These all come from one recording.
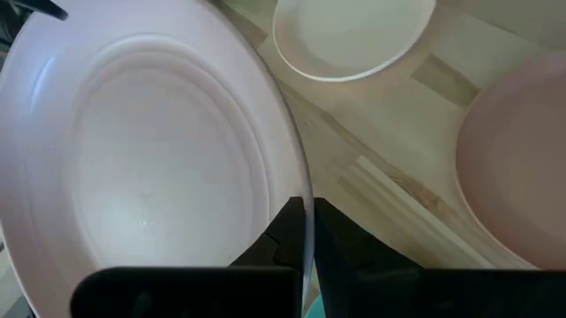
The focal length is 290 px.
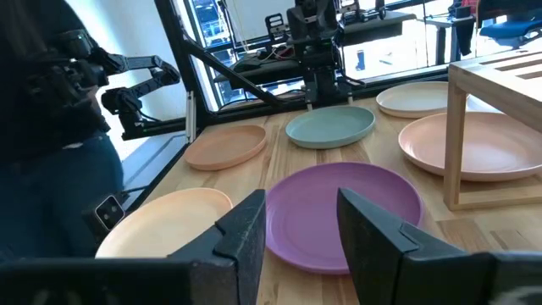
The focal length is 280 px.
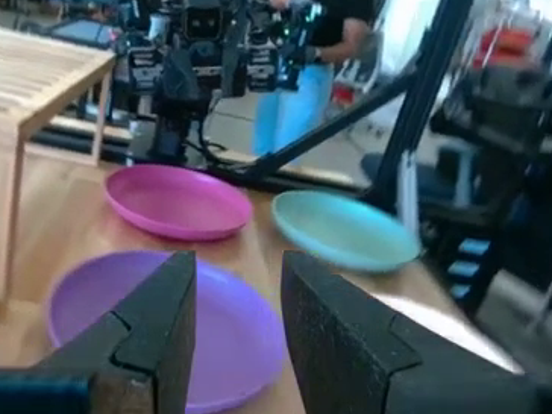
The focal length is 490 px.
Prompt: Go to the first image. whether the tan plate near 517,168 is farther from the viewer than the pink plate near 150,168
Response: yes

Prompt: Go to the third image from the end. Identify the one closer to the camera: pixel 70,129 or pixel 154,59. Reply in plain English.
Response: Pixel 154,59 is the nearer one.

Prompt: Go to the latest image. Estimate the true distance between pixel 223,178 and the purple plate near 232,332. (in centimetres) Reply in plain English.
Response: Estimated: 38.3 centimeters.

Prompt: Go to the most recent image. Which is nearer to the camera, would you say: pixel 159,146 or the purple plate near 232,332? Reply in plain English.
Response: It looks like the purple plate near 232,332 is nearer.

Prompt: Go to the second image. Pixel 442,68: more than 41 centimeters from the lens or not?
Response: yes

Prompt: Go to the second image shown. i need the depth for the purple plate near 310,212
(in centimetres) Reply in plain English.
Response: Somewhere near 37.4 centimeters.

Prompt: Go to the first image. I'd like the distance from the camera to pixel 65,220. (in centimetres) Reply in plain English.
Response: I'd estimate 17.1 centimeters.

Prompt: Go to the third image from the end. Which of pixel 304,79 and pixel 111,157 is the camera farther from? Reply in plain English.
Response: pixel 304,79

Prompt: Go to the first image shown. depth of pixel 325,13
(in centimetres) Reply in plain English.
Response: Around 35.9 centimeters.

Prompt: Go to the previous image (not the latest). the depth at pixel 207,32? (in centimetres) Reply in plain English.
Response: Roughly 355.8 centimeters.

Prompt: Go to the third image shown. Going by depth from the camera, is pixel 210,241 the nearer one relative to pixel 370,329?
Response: no

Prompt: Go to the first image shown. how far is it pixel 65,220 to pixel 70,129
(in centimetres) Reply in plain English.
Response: Looks like 5.5 centimeters.

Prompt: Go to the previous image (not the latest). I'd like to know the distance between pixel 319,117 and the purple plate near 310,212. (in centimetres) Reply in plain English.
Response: I get 32.6 centimeters.

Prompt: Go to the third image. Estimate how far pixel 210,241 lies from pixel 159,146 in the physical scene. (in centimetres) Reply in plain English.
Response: I get 23.7 centimeters.

